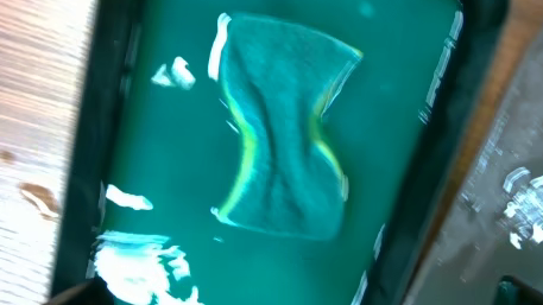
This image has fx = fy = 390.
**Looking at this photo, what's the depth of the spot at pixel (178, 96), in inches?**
Roughly 8.9 in.

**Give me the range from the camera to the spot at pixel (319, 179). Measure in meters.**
Roughly 0.203 m.

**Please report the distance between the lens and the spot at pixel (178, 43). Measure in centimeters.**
Roughly 21.9 cm.

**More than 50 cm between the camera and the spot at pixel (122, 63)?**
No.

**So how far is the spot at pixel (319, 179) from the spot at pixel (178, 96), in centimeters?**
Roughly 9.3 cm.

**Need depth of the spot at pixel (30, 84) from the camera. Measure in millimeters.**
Roughly 230 mm.

